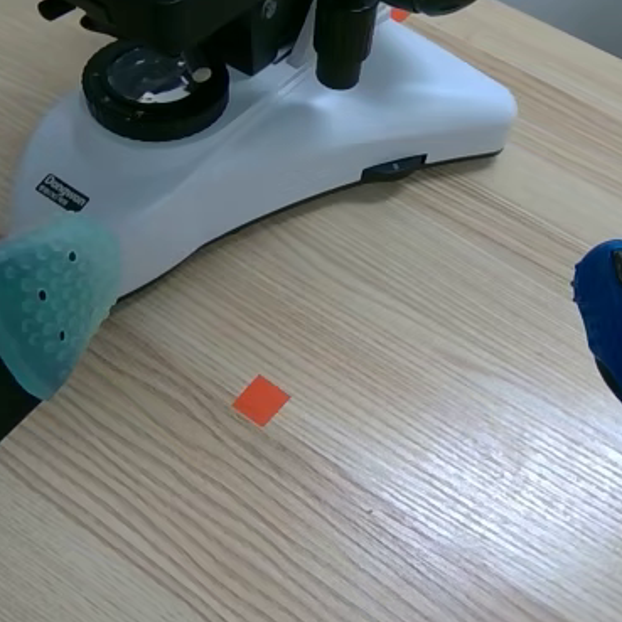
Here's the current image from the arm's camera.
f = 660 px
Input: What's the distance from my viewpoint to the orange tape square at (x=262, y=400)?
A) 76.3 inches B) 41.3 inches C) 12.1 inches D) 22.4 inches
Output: C)
